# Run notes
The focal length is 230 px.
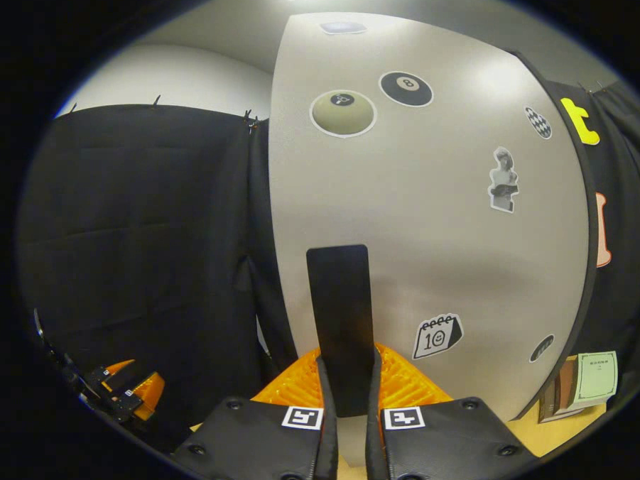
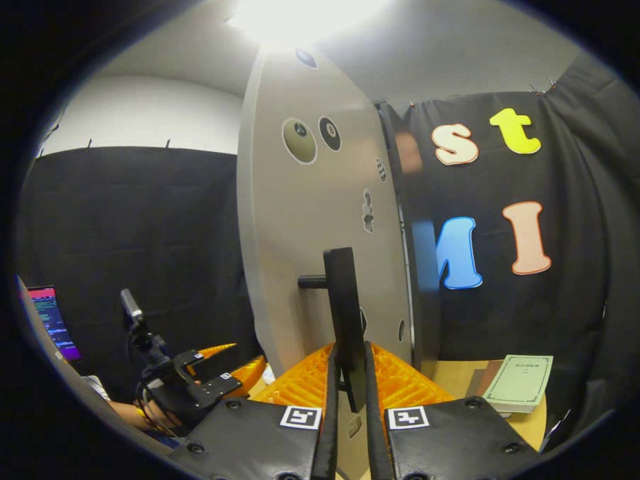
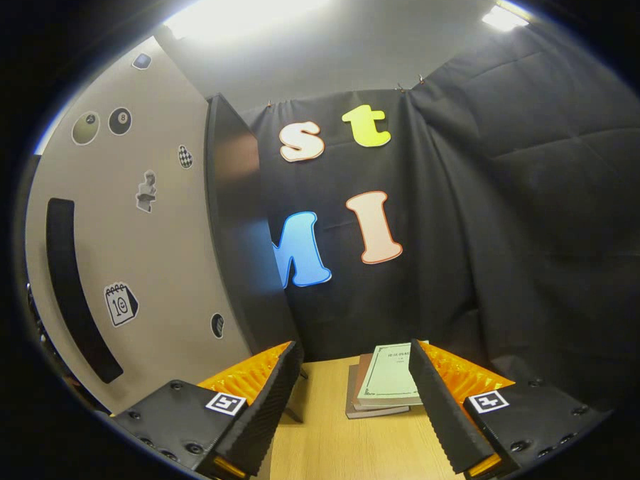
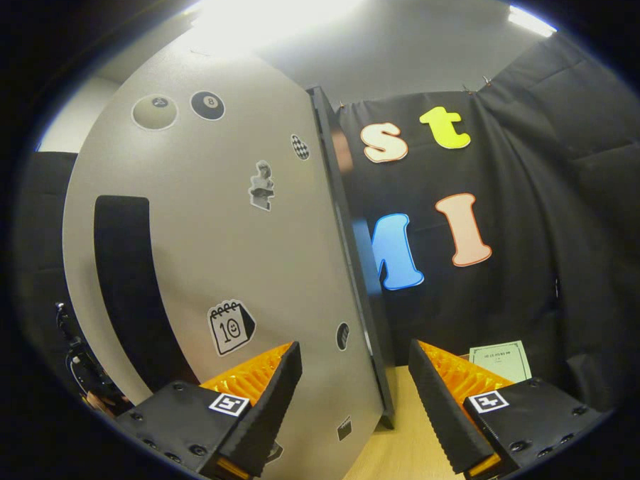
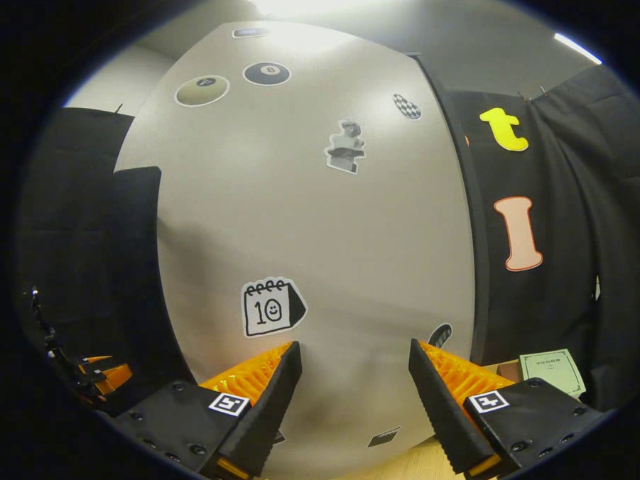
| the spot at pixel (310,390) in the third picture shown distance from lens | 58 centimeters |
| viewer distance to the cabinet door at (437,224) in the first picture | 14 centimeters |
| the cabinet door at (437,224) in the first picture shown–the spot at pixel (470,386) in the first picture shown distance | 16 centimeters |
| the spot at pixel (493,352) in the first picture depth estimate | 13 centimeters |
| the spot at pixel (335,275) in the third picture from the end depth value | 88 centimeters |
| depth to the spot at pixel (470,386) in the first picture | 13 centimeters |
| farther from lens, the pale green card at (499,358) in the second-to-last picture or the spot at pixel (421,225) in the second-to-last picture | The spot at pixel (421,225) in the second-to-last picture |
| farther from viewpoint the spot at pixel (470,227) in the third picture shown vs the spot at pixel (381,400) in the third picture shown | The spot at pixel (470,227) in the third picture shown |
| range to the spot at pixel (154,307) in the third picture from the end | 20 centimeters |
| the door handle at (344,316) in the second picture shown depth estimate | 12 centimeters |
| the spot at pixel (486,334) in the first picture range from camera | 13 centimeters |
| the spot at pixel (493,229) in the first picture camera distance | 13 centimeters |
